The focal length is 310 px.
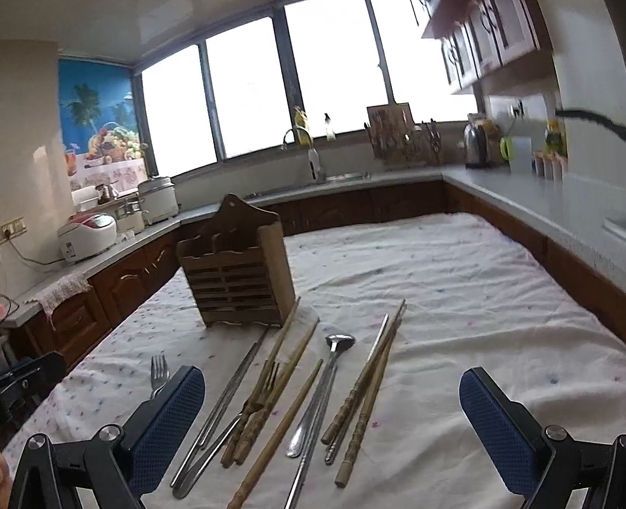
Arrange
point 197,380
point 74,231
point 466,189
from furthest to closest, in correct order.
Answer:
point 74,231
point 466,189
point 197,380

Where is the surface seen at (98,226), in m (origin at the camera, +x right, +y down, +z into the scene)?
(-1.058, -0.160, 1.231)

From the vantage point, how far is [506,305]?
325 millimetres

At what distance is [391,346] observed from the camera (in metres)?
0.316

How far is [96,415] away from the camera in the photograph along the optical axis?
269 millimetres

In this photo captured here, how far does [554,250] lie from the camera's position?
1.406 ft

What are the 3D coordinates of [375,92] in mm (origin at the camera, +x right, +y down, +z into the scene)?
(415, -1132, 1872)

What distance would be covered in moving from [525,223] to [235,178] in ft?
6.340

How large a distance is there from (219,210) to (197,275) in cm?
10.3

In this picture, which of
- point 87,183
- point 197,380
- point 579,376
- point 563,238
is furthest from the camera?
point 87,183

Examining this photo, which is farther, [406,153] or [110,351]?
[406,153]

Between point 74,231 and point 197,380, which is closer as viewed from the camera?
point 197,380

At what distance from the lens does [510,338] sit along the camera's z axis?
0.870 feet

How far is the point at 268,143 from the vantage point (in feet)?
6.950

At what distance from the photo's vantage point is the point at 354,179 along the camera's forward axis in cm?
159.8

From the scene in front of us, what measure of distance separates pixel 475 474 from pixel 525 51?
1138mm

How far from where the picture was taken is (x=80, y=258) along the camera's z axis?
119.4cm

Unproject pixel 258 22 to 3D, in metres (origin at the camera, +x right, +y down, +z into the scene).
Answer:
(-0.437, -1.774, 1.801)

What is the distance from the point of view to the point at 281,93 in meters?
1.980

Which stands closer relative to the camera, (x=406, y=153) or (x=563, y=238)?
(x=563, y=238)

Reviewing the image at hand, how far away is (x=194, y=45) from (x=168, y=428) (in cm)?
269.8

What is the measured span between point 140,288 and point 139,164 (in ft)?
4.664

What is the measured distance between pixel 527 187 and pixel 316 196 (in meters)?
0.952
